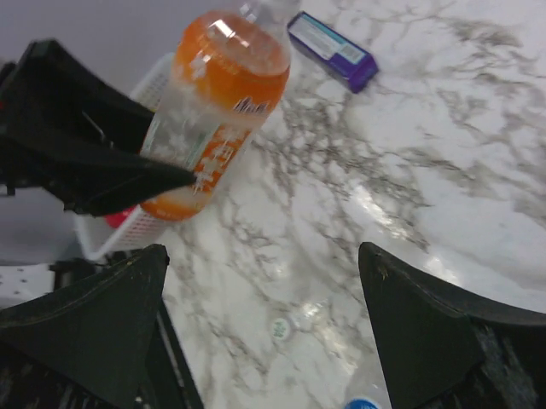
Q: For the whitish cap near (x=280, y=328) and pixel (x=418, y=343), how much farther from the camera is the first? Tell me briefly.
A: The range offset of the whitish cap near (x=280, y=328) beyond pixel (x=418, y=343) is 36.9 centimetres.
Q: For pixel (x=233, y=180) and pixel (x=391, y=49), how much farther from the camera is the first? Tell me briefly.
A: The range offset of pixel (x=233, y=180) beyond pixel (x=391, y=49) is 8.9 centimetres.
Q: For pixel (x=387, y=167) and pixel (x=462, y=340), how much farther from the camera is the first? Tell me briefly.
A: The range offset of pixel (x=387, y=167) beyond pixel (x=462, y=340) is 38.1 centimetres.
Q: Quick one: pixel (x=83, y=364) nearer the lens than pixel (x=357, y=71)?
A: Yes.
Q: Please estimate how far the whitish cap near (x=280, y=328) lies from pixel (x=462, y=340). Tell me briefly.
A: Measured in 3D, the distance from the whitish cap near (x=280, y=328) to pixel (x=462, y=340) is 41.6 centimetres.
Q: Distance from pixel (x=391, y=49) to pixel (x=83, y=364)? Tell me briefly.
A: Straight-line distance, pixel (x=83, y=364) to pixel (x=391, y=49): 54.8 centimetres.
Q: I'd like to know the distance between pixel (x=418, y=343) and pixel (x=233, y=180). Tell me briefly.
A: As the crow flies, pixel (x=418, y=343) to pixel (x=233, y=180) is 52.2 centimetres.
